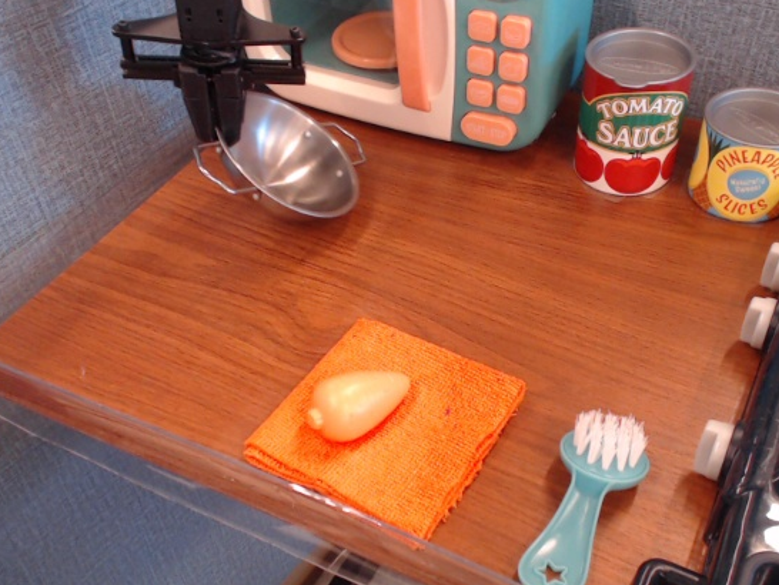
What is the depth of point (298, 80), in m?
0.495
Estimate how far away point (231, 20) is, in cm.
46.2
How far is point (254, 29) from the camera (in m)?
0.479
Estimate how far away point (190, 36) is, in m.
0.465
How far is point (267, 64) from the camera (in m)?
0.488
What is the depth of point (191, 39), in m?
0.467
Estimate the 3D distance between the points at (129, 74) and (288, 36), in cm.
9.4
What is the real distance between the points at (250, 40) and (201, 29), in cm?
2.6
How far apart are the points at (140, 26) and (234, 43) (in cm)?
5.4
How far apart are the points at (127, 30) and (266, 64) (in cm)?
7.5
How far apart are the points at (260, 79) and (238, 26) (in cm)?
3.0
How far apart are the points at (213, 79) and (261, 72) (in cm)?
2.8
